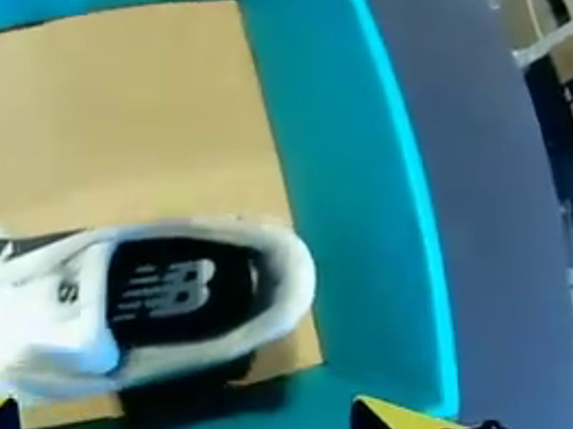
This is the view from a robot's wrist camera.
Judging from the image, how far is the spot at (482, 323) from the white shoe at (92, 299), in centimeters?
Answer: 33.7 cm.
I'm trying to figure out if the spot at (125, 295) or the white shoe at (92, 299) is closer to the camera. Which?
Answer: The white shoe at (92, 299).
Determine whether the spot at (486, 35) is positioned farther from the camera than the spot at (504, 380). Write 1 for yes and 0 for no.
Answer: 1
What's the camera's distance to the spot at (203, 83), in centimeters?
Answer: 31.5 cm.
